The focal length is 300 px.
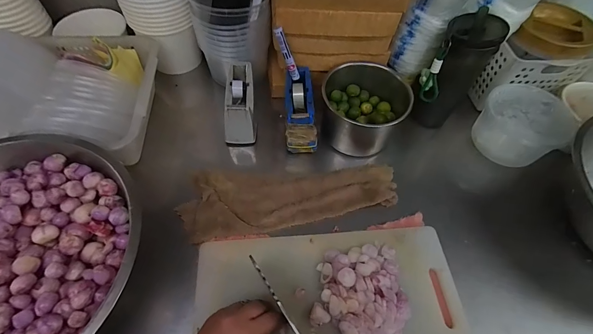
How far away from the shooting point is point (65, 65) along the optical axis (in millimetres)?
495

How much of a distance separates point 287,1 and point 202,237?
0.392 metres

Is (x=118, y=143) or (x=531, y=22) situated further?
(x=531, y=22)

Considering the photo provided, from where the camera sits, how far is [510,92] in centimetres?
56.1

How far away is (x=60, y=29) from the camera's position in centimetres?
61.3

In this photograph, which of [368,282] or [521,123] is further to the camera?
[521,123]

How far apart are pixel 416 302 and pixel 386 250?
78 mm

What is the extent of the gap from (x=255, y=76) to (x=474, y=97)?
47.2cm

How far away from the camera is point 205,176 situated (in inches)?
20.45

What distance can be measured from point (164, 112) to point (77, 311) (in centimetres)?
42.2

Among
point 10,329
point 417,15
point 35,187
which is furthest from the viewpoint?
point 417,15

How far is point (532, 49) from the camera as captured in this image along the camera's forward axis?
543mm

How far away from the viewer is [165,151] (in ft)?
2.212

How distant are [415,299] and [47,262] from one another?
0.475 meters

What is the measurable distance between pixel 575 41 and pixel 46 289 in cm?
88.3

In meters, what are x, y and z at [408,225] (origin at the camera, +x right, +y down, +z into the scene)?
(0.185, 0.096, 0.497)

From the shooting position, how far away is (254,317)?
1.108 feet

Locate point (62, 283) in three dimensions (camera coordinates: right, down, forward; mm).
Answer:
(-279, 138, 358)

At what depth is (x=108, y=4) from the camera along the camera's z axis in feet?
2.161

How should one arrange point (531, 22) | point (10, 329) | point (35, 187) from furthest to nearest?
point (531, 22)
point (35, 187)
point (10, 329)

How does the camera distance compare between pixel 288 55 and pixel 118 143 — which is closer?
pixel 118 143

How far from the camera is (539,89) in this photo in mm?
571

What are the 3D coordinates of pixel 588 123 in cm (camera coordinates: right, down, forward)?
(45.9, -6.8, 47.2)
